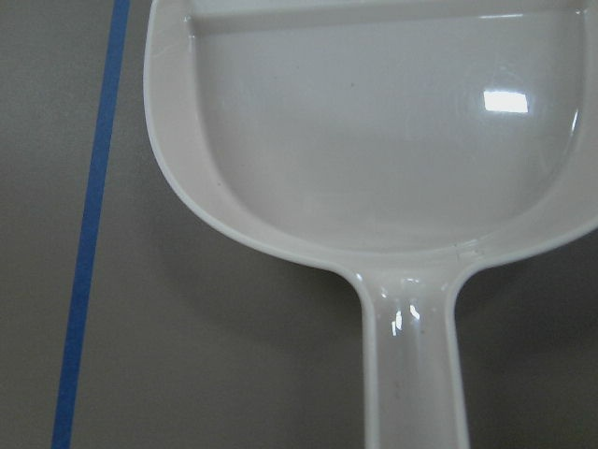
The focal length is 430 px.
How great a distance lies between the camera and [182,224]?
23.1 centimetres

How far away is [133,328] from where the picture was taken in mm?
225

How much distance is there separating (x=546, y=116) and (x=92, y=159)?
0.792 feet

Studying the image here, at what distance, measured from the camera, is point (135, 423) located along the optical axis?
0.710 ft

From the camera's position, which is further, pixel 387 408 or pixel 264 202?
pixel 264 202

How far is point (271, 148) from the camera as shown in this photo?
9.06 inches

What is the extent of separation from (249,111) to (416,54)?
9.3cm

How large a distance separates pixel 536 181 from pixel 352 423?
0.479 ft

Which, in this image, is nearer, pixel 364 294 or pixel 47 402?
pixel 364 294

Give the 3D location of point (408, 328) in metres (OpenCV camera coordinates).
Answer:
(0.046, 0.043, 0.183)

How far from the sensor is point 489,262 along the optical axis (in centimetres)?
17.2

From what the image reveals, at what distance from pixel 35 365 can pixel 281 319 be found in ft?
0.437

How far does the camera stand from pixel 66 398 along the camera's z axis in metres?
0.223

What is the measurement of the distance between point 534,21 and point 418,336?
0.174 metres

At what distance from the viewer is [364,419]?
0.669 feet

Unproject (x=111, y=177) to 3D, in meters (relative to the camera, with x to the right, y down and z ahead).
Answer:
(-0.104, -0.028, 0.241)

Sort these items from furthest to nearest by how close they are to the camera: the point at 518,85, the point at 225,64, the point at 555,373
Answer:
1. the point at 225,64
2. the point at 518,85
3. the point at 555,373

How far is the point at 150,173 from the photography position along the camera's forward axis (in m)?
0.238

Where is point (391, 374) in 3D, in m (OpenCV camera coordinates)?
(0.038, 0.061, 0.179)

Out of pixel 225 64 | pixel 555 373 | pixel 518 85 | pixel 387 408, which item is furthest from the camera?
pixel 225 64

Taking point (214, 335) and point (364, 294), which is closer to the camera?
point (364, 294)

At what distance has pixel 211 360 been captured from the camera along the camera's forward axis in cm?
21.7

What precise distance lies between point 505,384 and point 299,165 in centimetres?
14.4
